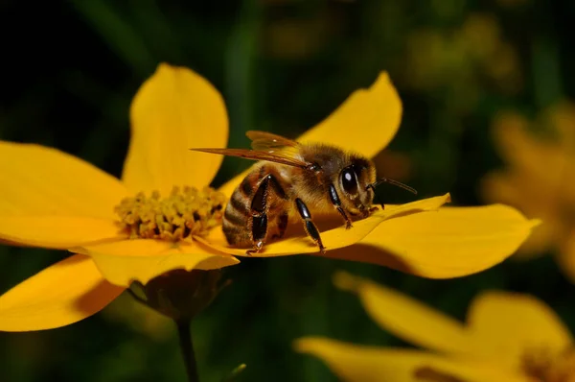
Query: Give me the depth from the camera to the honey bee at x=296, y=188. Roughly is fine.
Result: ~11 cm.
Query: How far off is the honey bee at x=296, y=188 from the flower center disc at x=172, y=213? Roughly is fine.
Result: ~1 cm.
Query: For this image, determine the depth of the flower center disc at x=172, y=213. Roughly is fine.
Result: ~10 cm.
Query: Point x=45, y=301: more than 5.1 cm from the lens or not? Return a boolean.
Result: True
